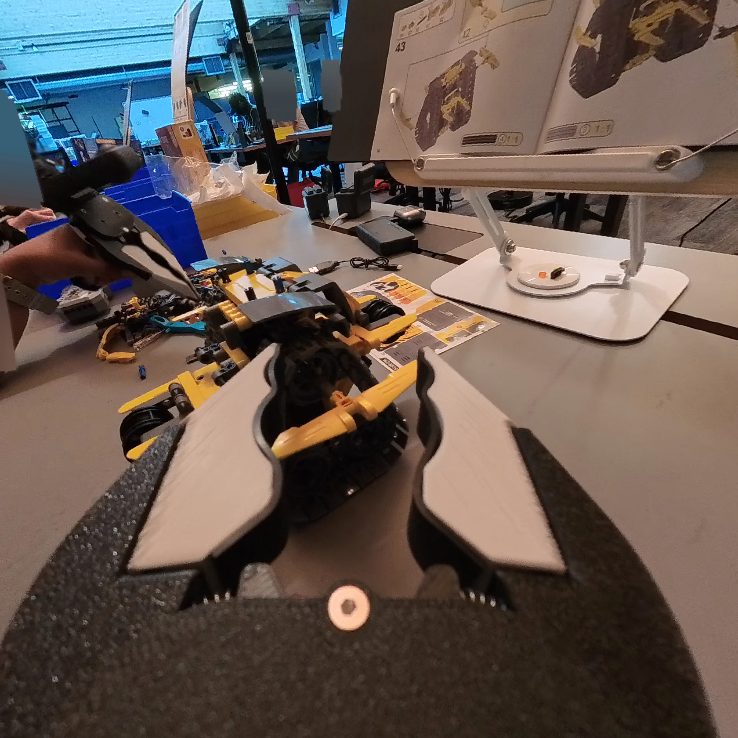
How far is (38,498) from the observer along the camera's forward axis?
0.840 ft

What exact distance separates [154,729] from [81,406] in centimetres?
40.5

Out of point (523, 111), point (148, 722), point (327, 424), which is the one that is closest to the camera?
point (148, 722)

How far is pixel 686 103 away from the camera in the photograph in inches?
8.57

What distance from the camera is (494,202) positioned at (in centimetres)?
305.6

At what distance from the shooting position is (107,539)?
0.204 ft

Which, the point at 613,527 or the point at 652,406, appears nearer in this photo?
the point at 613,527

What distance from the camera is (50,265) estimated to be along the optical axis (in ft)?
1.331

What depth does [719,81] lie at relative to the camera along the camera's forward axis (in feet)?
0.685

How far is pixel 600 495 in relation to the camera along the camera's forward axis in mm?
206

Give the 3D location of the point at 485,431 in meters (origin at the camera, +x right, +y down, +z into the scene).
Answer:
(0.030, 0.016, 0.091)

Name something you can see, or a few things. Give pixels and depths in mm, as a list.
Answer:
- open instruction booklet [551,52]: 265 mm
- yellow blade [345,417]: 157 mm
- white stand [574,298]: 376 mm
- printed sheet [428,321]: 387 mm

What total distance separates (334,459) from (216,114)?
16.602 feet

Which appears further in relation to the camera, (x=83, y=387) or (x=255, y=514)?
(x=83, y=387)

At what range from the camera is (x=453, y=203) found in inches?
126.56

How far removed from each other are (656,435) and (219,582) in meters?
0.273

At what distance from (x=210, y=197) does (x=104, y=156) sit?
1.591ft

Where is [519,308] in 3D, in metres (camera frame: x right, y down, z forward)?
(0.155, -0.061, 0.377)
